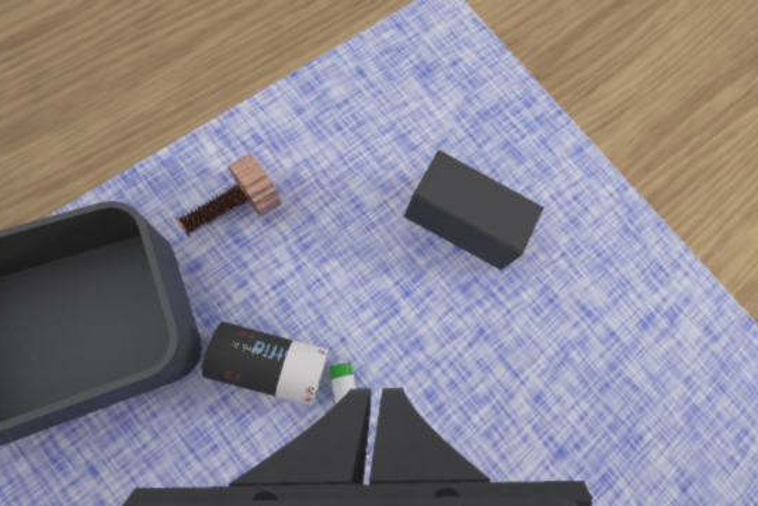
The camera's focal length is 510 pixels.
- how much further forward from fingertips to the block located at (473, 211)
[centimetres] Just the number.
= 10.2
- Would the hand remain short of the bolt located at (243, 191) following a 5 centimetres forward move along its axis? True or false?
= True.
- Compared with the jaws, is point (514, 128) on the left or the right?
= right
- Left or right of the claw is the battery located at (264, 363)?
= left
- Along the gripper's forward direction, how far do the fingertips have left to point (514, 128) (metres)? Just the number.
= 0.168
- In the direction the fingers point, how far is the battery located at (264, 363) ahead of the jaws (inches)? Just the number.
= 2.4
